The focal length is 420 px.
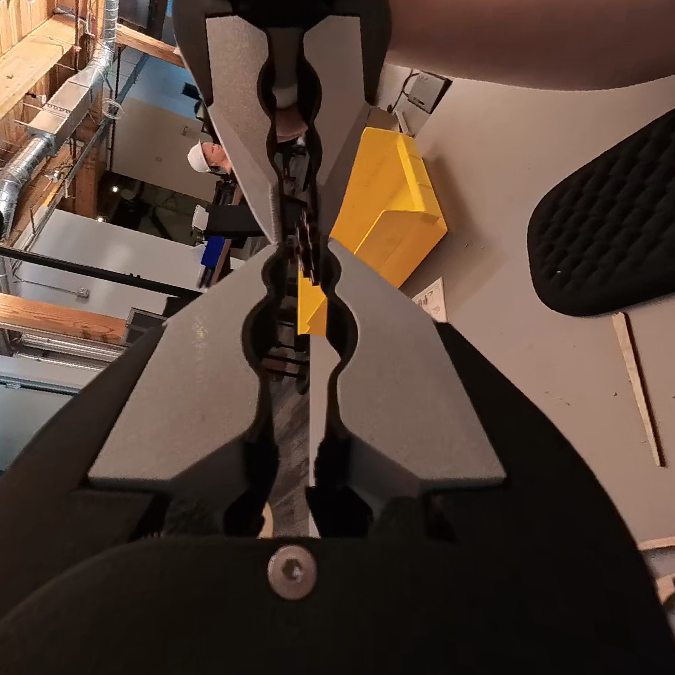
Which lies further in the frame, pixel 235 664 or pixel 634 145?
pixel 634 145

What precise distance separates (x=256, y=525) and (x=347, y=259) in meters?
0.510

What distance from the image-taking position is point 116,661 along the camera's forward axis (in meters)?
0.047

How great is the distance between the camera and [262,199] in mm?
155

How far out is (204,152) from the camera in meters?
2.951

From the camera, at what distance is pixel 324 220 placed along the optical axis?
0.521 ft

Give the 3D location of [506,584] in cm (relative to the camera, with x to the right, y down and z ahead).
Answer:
(1.9, 2.8, 5.5)

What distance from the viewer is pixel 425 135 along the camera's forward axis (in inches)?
25.85

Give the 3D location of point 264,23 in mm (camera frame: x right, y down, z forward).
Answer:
(-33, -142, 166)

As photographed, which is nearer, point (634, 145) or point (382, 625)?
point (382, 625)

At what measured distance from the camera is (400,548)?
0.058 meters

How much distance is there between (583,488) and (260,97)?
15.9 centimetres

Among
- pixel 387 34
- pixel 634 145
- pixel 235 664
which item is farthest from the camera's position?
pixel 634 145

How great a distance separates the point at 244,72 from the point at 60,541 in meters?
0.165

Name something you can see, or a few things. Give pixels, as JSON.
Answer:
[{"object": "yellow parts bin", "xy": [387, 204]}]

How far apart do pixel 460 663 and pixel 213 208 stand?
5.536 feet

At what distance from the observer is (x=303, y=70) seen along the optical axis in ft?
0.526

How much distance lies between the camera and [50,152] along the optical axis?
4014 millimetres
